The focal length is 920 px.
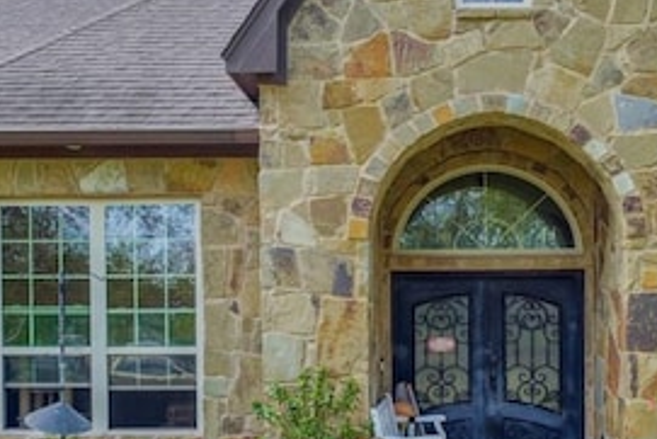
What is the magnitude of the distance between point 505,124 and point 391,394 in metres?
3.07

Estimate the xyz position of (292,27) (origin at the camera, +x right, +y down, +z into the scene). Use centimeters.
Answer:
(-29, -161, 774)

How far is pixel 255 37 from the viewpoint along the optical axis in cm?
760

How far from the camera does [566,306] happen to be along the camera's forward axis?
363 inches

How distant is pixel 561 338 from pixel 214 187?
12.5 feet

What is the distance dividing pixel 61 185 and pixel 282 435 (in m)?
3.10

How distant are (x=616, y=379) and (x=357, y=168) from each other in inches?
117

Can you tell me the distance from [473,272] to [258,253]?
2.27 meters

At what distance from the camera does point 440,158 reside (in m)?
9.15

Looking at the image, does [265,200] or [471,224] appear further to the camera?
[471,224]

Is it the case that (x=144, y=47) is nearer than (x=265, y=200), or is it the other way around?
(x=265, y=200)

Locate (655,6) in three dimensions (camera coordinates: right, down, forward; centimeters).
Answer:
(276, -180, 740)

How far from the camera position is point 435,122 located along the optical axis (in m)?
7.62

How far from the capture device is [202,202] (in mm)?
8546

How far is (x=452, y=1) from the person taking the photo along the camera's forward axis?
759 cm

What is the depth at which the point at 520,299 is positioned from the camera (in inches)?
367

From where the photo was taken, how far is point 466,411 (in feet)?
30.8

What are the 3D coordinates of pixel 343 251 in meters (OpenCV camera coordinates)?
(0.14, 0.26, 7.73)

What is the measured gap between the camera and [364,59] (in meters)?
7.69

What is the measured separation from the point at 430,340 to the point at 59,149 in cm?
400
